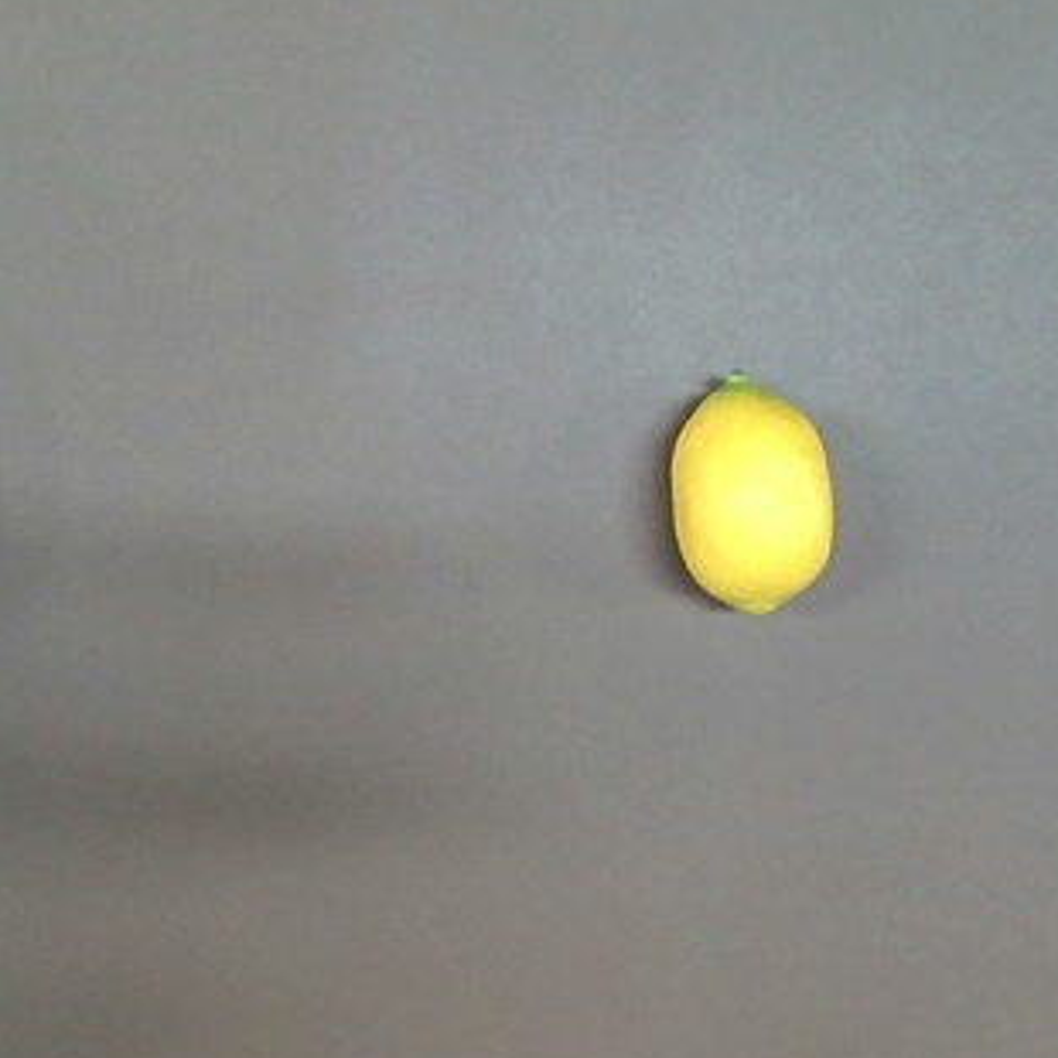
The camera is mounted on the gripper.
Prompt: Can the hand, opened 3 centimeters, get around the lemon at (749, 465)? Write 1 for yes and 0 for no.
Response: 0

Prompt: The length of the lemon at (749, 465) is what? I need it in centimeters. Reply in plain English.
Response: Around 8.8 centimeters, longest side.

